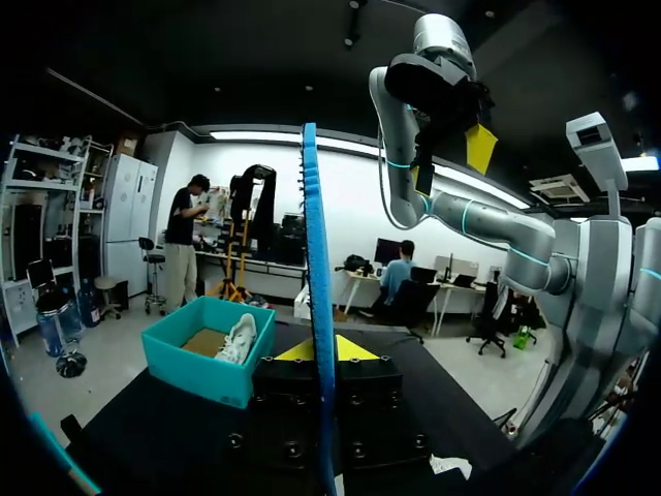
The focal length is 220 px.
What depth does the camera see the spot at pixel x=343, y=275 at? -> 3.253 m.
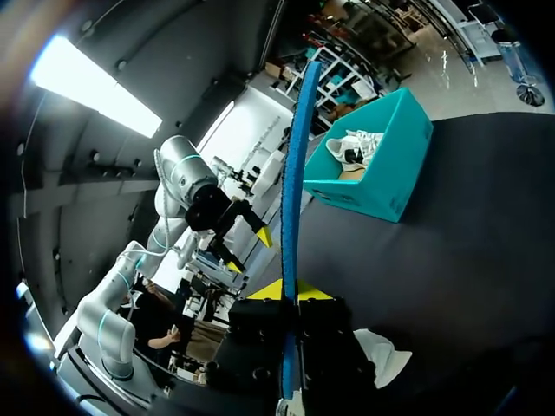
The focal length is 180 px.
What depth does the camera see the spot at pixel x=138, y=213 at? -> 3.749 m.
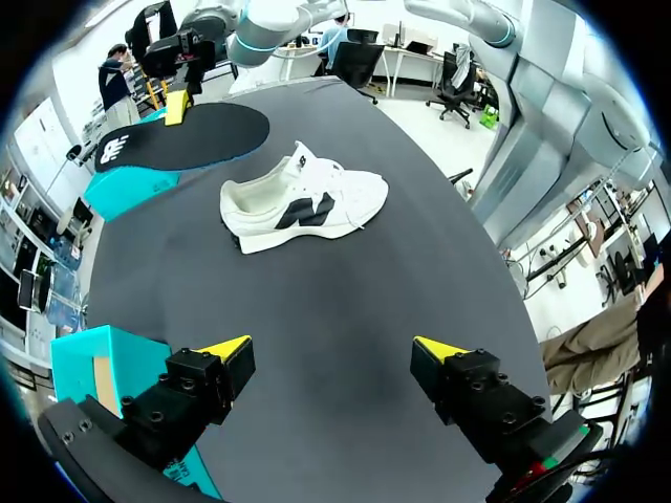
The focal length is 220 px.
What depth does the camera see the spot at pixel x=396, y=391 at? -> 0.264 m.
